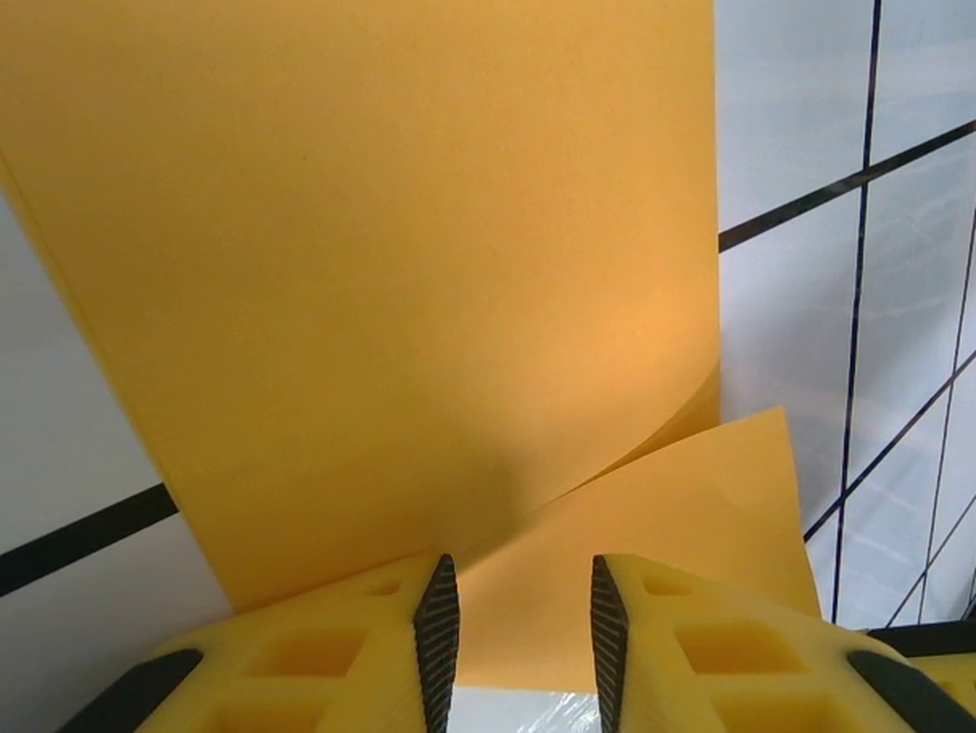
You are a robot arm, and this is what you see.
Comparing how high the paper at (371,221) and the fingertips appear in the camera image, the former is higher.
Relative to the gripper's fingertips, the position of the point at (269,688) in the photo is lower.
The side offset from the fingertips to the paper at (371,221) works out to 0.7 in to the left.
